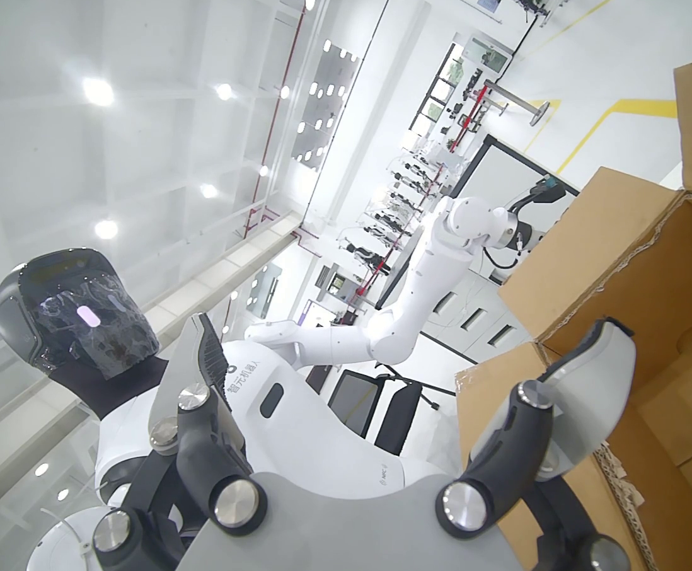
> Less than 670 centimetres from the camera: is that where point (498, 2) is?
Yes
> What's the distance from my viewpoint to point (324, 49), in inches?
Around 200.3 inches
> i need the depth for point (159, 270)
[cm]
Around 466.3 centimetres
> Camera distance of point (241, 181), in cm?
Around 525.9 centimetres
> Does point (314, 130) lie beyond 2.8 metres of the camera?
Yes
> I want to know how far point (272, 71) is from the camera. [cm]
Around 470.4 centimetres
